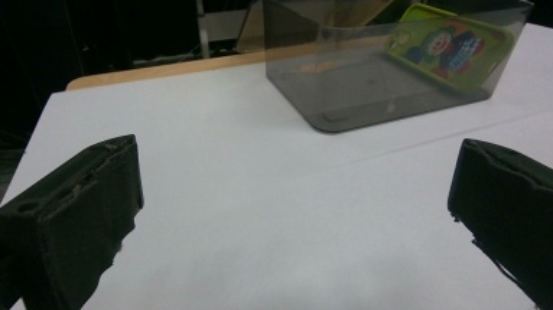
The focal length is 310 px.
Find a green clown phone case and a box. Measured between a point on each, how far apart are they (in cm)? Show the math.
Green clown phone case: at (454, 46), depth ≈ 28.5 cm
Box: at (387, 51), depth ≈ 26.3 cm
Offset in the image plane ≈ 7.0 cm
Depth offset = 28.5 - 26.3 = 2.2 cm
Distance = sqrt(offset in the image plane^2 + depth offset^2) = sqrt(7.0^2 + 2.2^2) = 7.3 cm
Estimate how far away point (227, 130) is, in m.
0.31
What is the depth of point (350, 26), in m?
0.43
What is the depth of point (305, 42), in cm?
27.8
